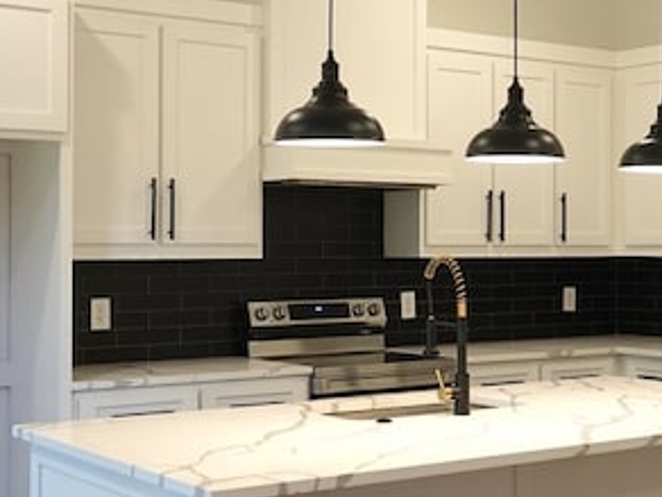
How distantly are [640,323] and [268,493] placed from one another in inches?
178

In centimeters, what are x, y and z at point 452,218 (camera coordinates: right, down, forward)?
(56, -14, 588)

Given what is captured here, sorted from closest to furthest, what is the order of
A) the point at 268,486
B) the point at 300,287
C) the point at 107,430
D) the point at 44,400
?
the point at 268,486
the point at 107,430
the point at 44,400
the point at 300,287

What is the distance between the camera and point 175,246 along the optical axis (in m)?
5.12

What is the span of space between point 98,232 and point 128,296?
53 centimetres

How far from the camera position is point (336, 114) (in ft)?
11.3

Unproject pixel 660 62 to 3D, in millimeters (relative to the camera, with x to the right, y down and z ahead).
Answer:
(1593, -900, 6093)

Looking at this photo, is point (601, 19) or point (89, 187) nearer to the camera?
point (89, 187)

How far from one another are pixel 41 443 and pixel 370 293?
9.47 ft

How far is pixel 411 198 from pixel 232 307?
965mm

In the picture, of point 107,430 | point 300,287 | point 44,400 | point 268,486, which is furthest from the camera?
point 300,287

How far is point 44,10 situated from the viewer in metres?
4.59

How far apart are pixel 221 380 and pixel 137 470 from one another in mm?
2056

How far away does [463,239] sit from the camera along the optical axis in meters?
5.91

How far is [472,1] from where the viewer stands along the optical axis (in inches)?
250

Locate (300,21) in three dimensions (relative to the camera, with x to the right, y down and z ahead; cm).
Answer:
(-13, -94, 536)

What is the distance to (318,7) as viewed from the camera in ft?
17.7

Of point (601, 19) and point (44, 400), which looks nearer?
point (44, 400)

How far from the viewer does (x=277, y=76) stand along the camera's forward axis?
531cm

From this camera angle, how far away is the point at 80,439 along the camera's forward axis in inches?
129

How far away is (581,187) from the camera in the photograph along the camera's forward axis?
6291 millimetres

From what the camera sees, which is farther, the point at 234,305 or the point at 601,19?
the point at 601,19

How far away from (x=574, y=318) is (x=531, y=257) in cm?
69
